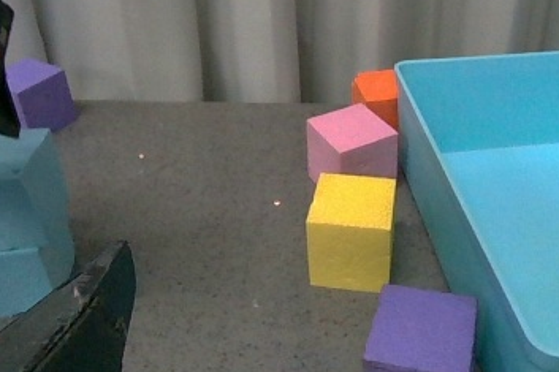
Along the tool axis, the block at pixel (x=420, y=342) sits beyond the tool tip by 16.8 centimetres.
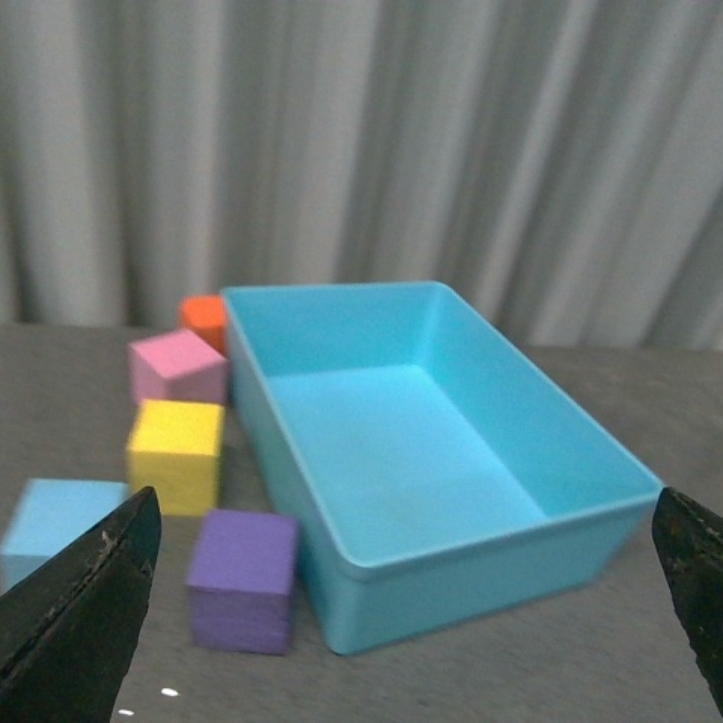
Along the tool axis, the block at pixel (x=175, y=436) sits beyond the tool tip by 27.2 centimetres.
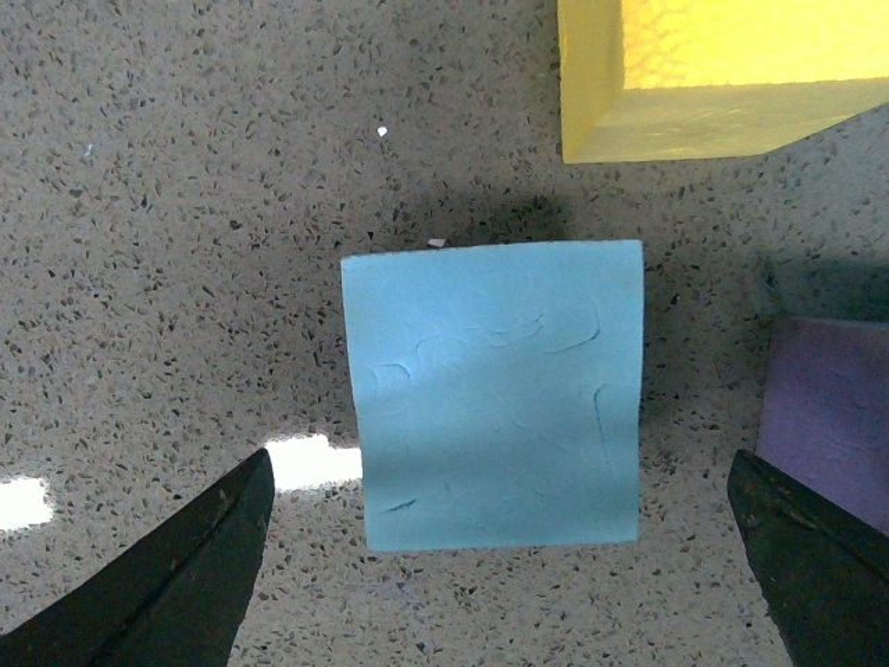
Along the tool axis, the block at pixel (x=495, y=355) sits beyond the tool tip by 1.5 centimetres.
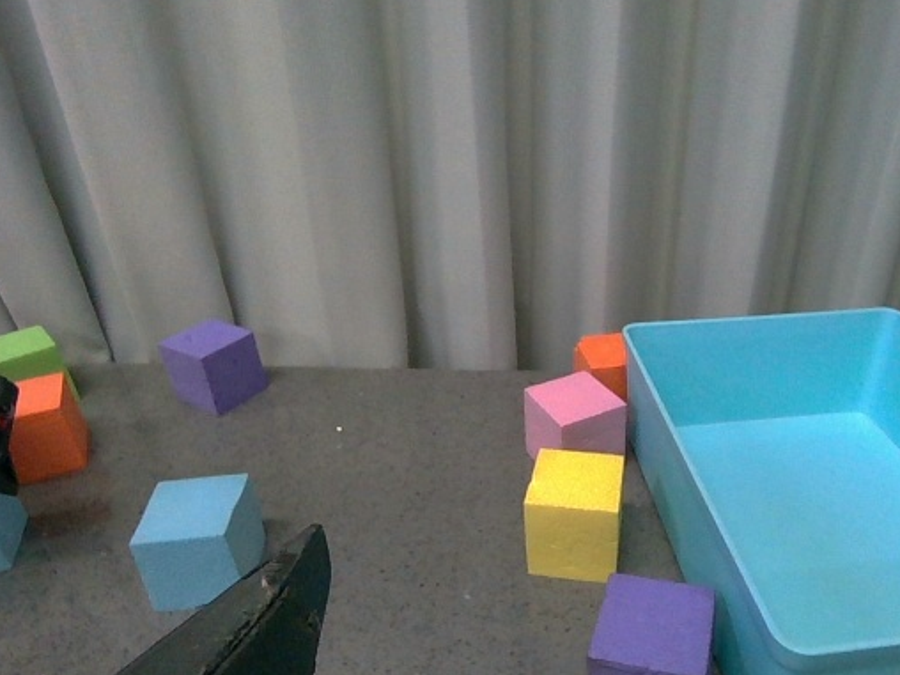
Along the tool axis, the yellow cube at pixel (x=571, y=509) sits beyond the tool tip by 26.6 centimetres.
